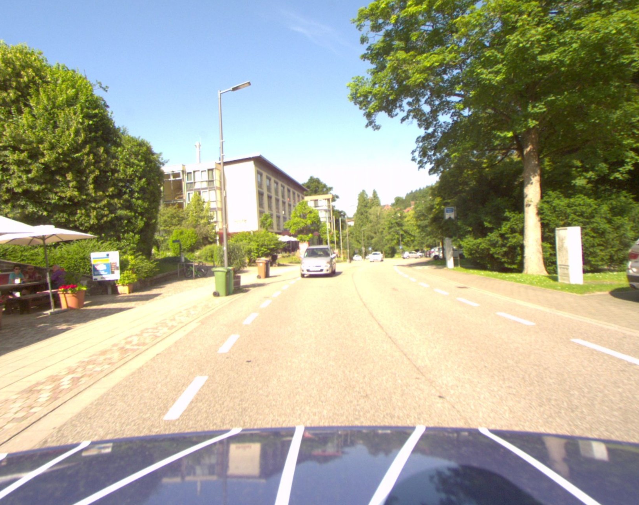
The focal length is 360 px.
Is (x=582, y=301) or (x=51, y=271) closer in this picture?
(x=582, y=301)

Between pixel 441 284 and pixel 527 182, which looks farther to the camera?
pixel 527 182

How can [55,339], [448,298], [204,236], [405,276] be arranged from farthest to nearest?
[204,236] > [405,276] > [448,298] > [55,339]

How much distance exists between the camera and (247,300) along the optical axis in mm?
11269

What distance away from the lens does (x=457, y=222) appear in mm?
20937

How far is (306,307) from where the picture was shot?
966 centimetres

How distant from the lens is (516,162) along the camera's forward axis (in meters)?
26.6

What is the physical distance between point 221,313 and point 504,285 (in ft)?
31.4

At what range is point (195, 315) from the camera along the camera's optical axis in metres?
8.84

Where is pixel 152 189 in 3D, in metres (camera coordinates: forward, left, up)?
(16.12, 7.82, 2.91)

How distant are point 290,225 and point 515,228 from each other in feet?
134

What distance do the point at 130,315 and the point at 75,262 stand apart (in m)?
6.03

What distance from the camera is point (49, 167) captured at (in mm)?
12749

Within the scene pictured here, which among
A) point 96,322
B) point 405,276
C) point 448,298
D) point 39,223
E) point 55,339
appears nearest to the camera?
point 55,339

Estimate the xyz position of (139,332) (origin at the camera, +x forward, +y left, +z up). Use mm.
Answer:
(7217, 3765, -1650)

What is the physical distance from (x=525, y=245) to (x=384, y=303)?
8.84 m

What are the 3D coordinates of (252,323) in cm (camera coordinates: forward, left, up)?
(773, 149, -155)

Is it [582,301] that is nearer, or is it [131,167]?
[582,301]

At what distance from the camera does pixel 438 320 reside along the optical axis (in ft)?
25.3

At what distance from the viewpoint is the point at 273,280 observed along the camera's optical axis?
712 inches

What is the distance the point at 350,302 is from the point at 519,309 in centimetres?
413

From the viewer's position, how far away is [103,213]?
14729mm

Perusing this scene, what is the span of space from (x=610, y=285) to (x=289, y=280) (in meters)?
12.0
